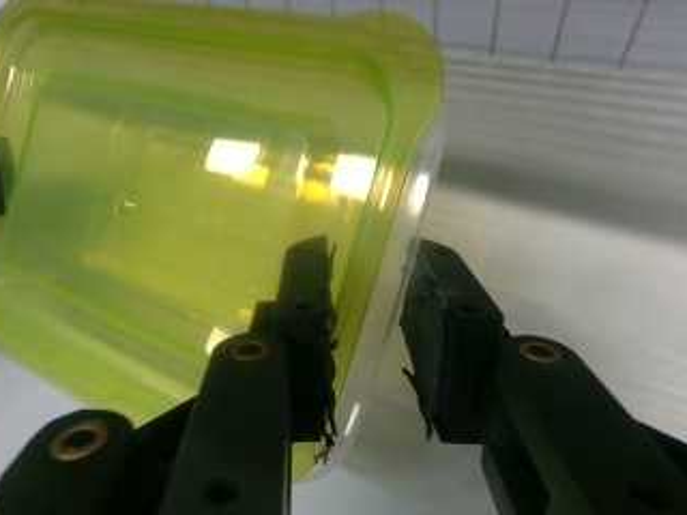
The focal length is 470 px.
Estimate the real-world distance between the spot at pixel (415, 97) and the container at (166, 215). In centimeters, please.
They're about 8.7 cm apart.
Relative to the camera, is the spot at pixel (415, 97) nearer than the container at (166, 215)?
yes
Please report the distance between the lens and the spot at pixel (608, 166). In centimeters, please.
Around 17.1 cm.
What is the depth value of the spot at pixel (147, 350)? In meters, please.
It's 0.140 m away.
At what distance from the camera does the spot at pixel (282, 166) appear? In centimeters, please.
The depth is 12.2 cm.
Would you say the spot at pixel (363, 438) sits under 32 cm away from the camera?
yes
